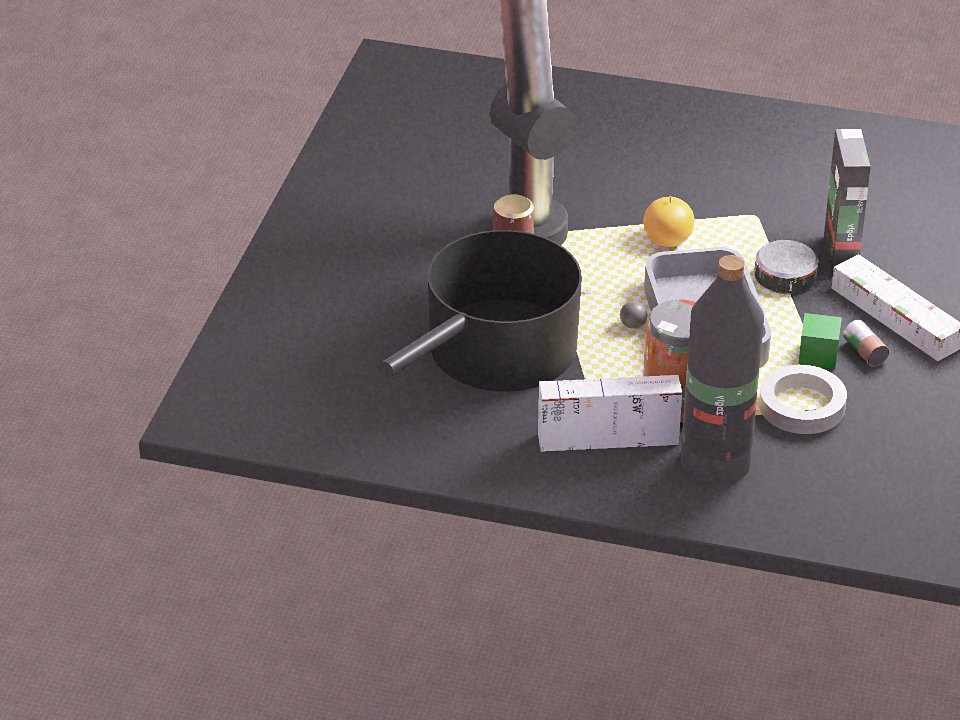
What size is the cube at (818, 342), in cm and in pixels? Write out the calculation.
True span ≈ 6.8 cm
Edges: (816, 366), (822, 315)
Apparent span = √((822 - 816)² + (366 - 315)²) = 51 px
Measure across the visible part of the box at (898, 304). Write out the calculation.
True span ≈ 5.7 cm
Edges: (886, 324), (909, 289)
Apparent span = √((909 - 886)² + (324 - 289)²) = 42 px
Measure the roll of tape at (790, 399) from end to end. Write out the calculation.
True span ≈ 11.0 cm
Edges: (759, 399), (845, 399)
Apparent span = 845 - 759 = 86 px
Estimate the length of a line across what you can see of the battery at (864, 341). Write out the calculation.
True span ≈ 6.6 cm
Edges: (849, 325), (883, 361)
Apparent span = √((883 - 849)² + (361 - 325)²) = 50 px
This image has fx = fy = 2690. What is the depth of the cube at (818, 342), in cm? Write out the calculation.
Distance from the camera = focal length × true span / apparent span = 2690 × 6.8 / 51 = 358.7 cm
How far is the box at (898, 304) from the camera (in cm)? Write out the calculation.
Distance from the camera = focal length × true span / apparent span = 2690 × 5.7 / 42 = 365.1 cm
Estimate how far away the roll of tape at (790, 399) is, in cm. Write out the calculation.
Distance from the camera = focal length × true span / apparent span = 2690 × 11.0 / 86 = 344.1 cm
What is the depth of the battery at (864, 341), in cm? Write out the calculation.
Distance from the camera = focal length × true span / apparent span = 2690 × 6.6 / 50 = 355.1 cm
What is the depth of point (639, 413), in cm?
335.8
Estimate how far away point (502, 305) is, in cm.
361.2
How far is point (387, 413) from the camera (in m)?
3.441
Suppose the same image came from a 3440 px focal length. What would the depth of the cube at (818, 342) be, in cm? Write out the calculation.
Distance from the camera = focal length × true span / apparent span = 3440 × 6.8 / 51 = 458.7 cm
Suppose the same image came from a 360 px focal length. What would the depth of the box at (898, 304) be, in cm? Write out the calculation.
Distance from the camera = focal length × true span / apparent span = 360 × 5.7 / 42 = 48.9 cm
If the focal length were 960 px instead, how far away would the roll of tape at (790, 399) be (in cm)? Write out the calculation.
Distance from the camera = focal length × true span / apparent span = 960 × 11.0 / 86 = 122.8 cm
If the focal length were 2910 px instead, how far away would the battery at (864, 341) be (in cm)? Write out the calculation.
Distance from the camera = focal length × true span / apparent span = 2910 × 6.6 / 50 = 384.1 cm
